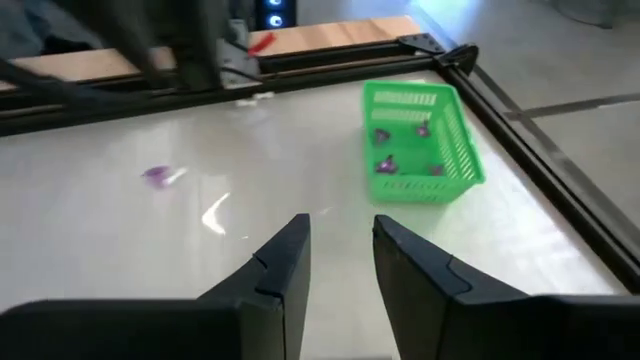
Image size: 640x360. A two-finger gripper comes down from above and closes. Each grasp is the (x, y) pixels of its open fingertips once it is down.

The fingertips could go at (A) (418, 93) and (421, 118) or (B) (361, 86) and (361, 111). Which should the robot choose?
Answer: A

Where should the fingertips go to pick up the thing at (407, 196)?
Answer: [[429, 142], [484, 158]]

